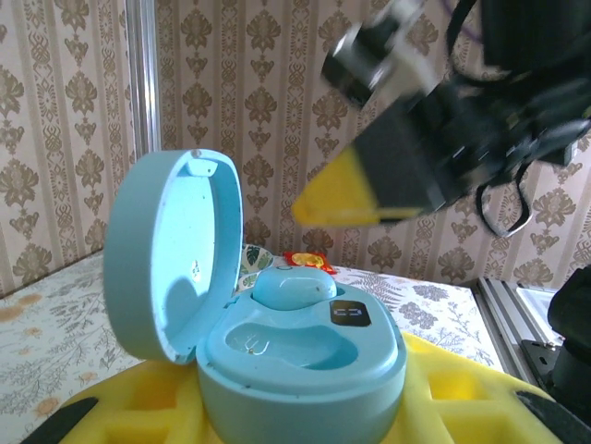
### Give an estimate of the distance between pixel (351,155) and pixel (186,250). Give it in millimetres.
122 mm

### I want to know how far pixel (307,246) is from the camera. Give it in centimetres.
78.4 cm

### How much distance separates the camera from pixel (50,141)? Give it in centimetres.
58.7 cm

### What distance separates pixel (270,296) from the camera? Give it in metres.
0.087 m

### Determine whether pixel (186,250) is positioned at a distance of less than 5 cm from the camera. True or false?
False

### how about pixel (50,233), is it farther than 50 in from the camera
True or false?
False

